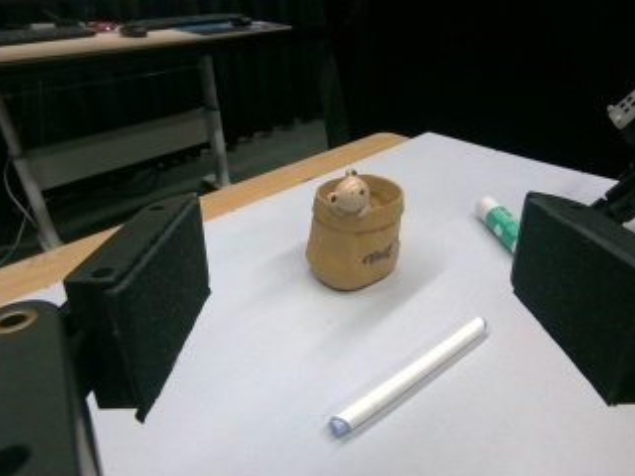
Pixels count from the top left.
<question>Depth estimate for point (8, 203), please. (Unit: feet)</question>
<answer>approximately 5 ft</answer>
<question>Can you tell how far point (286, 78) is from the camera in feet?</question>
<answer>approximately 9 ft</answer>
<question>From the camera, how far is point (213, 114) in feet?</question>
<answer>approximately 6 ft</answer>
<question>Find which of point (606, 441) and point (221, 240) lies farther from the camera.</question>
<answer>point (221, 240)</answer>
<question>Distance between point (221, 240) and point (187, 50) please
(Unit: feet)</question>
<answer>approximately 3 ft</answer>
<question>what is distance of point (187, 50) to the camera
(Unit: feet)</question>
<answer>approximately 4 ft</answer>
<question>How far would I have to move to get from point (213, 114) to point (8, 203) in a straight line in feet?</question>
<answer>approximately 3 ft</answer>
